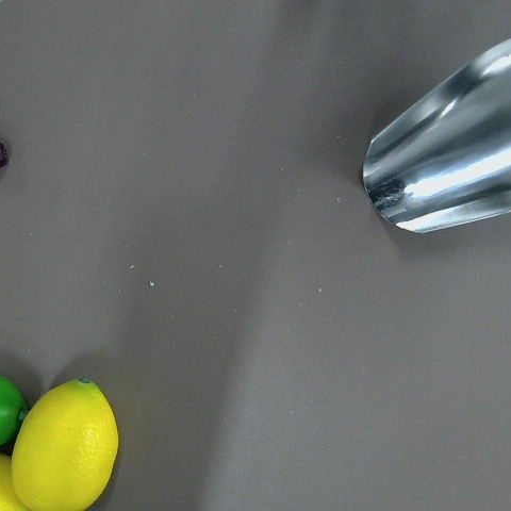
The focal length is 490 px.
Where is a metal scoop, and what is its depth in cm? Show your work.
Position in the image: (459, 160)
Edges: (446, 80), (480, 218)
Apparent size = sqrt((480 - 446)**2 + (218 - 80)**2) = 142 px
True size ~ 8.9 cm
Depth = focal length * true size / apparent size = 490 * 8.9 / 142 = 30.7 cm
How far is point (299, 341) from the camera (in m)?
0.337
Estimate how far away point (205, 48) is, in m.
0.348
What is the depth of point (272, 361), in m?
0.340
